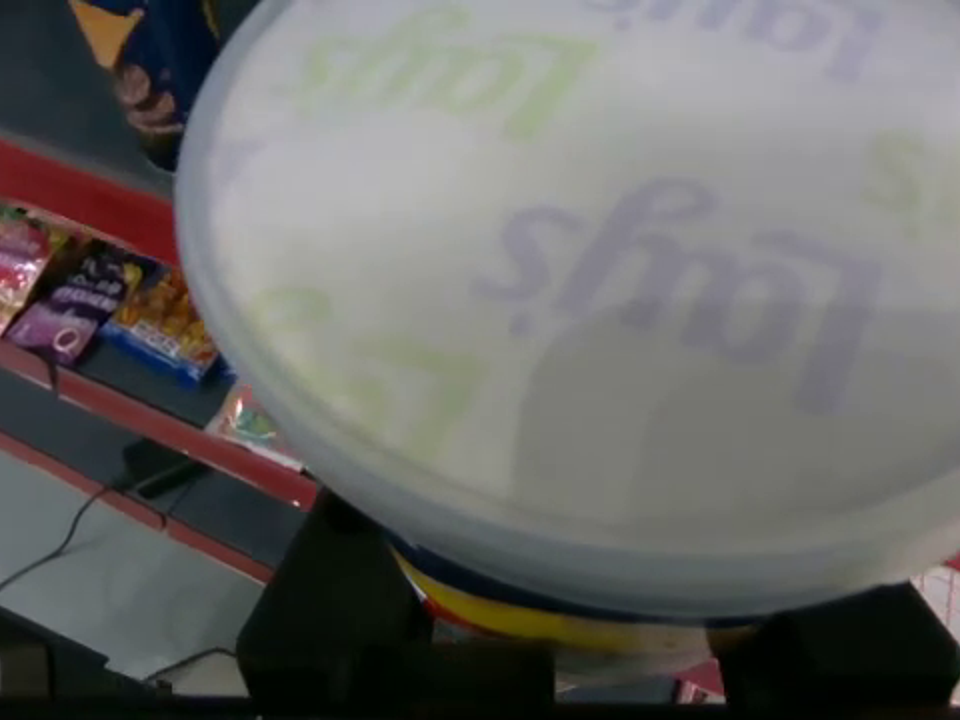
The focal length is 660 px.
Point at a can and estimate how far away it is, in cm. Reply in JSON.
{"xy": [151, 37], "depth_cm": 30.7}
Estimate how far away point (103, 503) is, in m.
1.20
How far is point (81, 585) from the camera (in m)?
1.16
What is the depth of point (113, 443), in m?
1.18
